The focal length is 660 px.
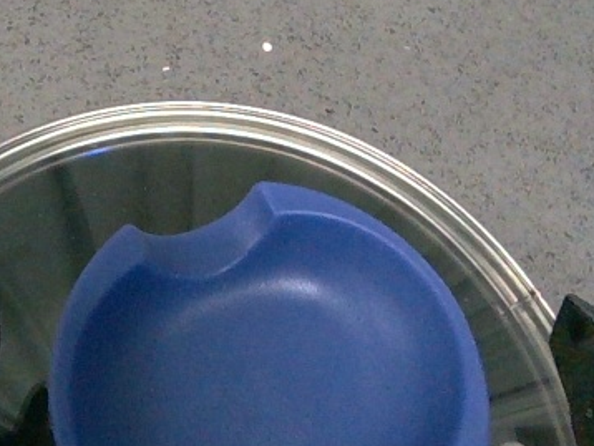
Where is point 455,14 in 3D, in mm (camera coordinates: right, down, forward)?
(83, -112, 362)

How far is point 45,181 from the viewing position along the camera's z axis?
0.151 m

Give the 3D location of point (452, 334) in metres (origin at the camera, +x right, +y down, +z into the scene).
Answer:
(0.022, 0.016, 0.098)

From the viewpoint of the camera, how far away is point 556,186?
314mm

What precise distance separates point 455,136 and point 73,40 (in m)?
0.180

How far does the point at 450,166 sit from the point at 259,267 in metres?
0.217

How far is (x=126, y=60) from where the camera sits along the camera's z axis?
0.948ft

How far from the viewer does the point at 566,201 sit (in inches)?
12.23

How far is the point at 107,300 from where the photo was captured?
0.090 meters

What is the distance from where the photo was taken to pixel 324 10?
1.112 ft

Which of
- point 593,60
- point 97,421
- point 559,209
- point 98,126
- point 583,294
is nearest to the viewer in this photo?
point 97,421

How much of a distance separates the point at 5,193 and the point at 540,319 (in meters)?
0.124

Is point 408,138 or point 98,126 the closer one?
point 98,126

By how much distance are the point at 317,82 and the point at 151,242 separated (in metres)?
0.227

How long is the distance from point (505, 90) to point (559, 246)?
87 millimetres

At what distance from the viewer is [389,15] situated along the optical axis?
0.349 meters

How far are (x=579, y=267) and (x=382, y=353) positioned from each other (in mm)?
219

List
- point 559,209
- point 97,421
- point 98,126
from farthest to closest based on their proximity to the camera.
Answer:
point 559,209 → point 98,126 → point 97,421

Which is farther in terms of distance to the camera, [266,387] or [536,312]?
[536,312]

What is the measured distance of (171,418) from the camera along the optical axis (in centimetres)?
9.0

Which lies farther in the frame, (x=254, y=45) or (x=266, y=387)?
(x=254, y=45)

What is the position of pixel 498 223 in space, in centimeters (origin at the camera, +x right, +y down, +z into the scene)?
(8.4, 0.0, 29.4)

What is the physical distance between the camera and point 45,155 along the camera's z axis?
0.491 ft
